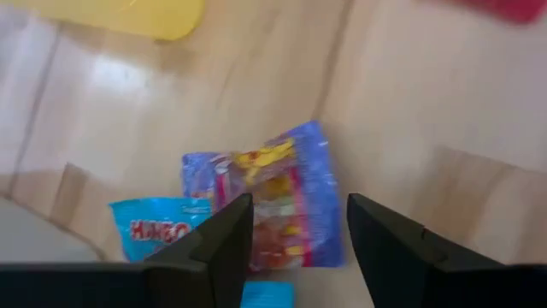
Query: If the purple multicolour packet at (273, 192) is dragged toward the blue packet at (154, 231), which side of the purple multicolour packet at (273, 192) trails, left or right?
Result: right
Query: Sweeping the purple multicolour packet at (273, 192) closer to the blue packet at (154, 231): fingers go on which side of the purple multicolour packet at (273, 192), left or right, in the camera view?
Result: right
